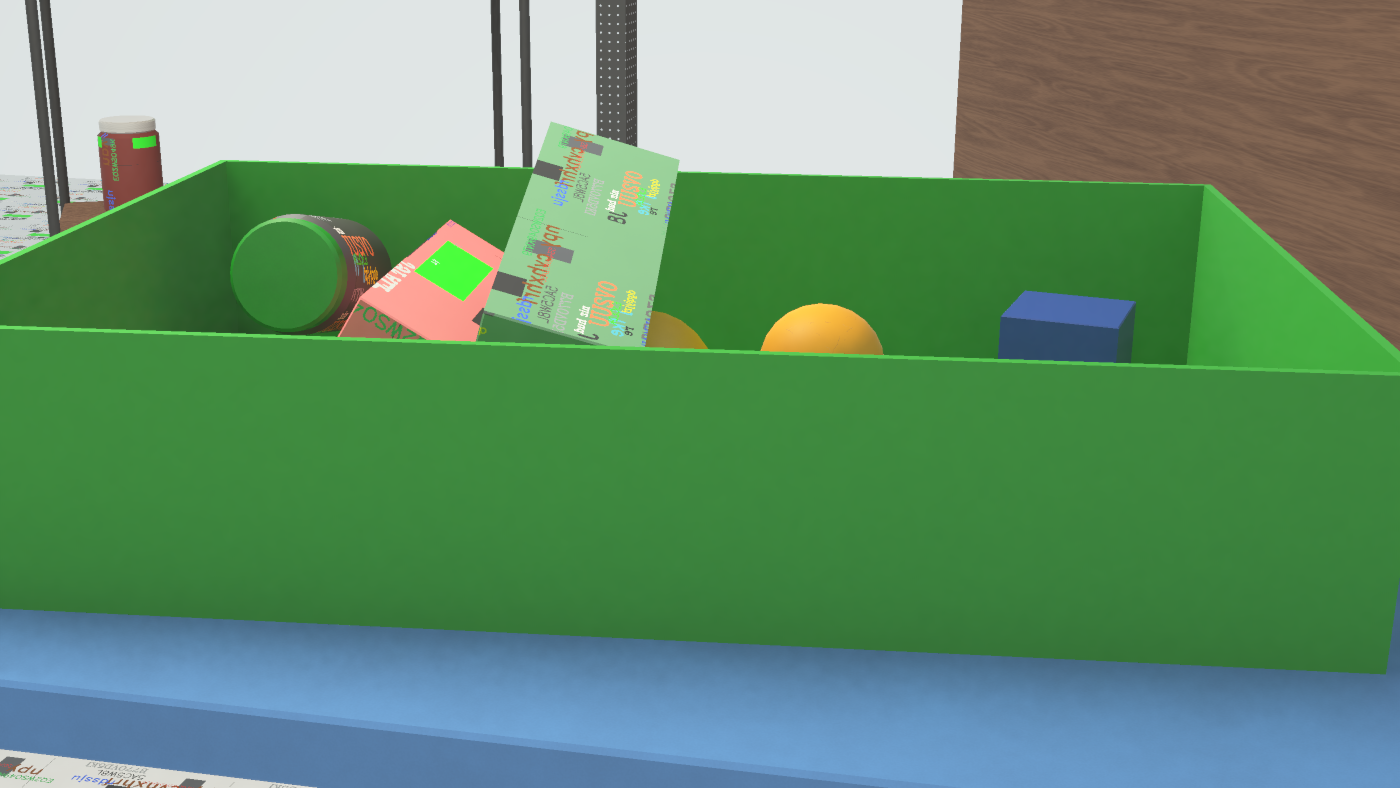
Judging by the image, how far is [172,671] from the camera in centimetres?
64.7

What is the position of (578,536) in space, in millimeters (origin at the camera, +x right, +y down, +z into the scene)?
(-48, 56, 667)

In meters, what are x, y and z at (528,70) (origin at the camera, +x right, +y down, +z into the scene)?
(-0.223, -0.421, 2.207)

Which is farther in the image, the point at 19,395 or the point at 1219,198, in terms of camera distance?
the point at 1219,198

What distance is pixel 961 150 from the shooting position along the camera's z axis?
19.426 ft

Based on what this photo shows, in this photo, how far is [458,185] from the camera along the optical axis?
1035 mm

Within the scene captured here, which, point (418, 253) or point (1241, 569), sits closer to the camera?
point (1241, 569)

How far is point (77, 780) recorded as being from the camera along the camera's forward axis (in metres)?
2.065

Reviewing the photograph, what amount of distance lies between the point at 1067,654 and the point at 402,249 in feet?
1.779

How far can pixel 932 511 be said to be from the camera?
651 millimetres

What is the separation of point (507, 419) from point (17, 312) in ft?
0.917

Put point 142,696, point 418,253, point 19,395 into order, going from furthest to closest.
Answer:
1. point 418,253
2. point 19,395
3. point 142,696

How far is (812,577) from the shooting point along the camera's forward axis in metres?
0.664

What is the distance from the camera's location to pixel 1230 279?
920mm

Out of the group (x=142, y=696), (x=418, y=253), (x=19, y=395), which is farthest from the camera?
(x=418, y=253)

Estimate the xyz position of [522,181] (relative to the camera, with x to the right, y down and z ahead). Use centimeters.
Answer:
(-10.8, -12.9, 103.1)

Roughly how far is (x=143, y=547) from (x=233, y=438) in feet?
0.207

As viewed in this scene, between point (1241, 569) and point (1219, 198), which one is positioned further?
point (1219, 198)

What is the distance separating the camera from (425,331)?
81.3 centimetres

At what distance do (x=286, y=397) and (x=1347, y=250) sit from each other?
3723 millimetres

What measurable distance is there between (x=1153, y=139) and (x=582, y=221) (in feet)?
13.804

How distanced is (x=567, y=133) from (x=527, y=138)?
139.7cm

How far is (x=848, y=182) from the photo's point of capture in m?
1.014
